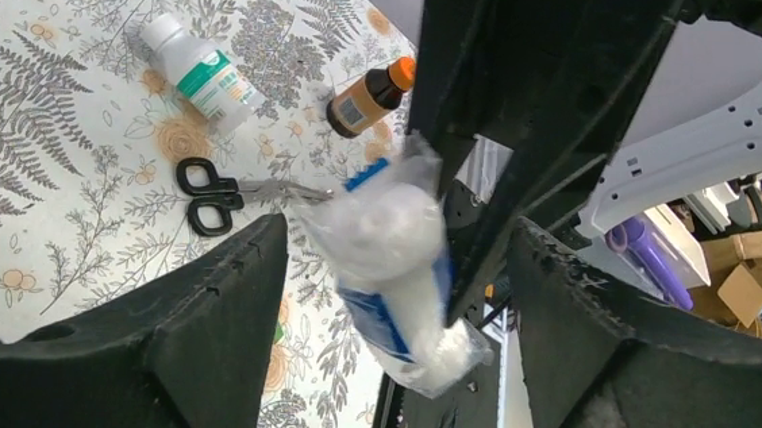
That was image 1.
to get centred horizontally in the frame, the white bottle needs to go right.
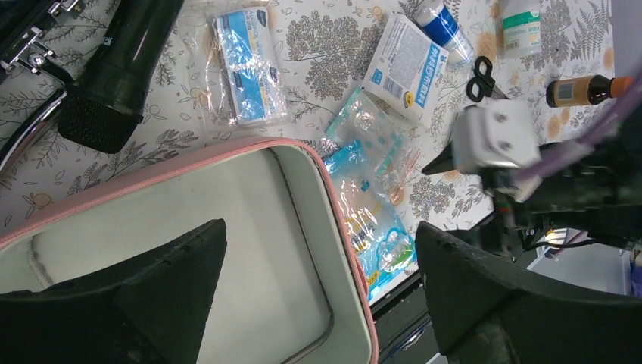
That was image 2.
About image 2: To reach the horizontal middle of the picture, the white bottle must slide left.
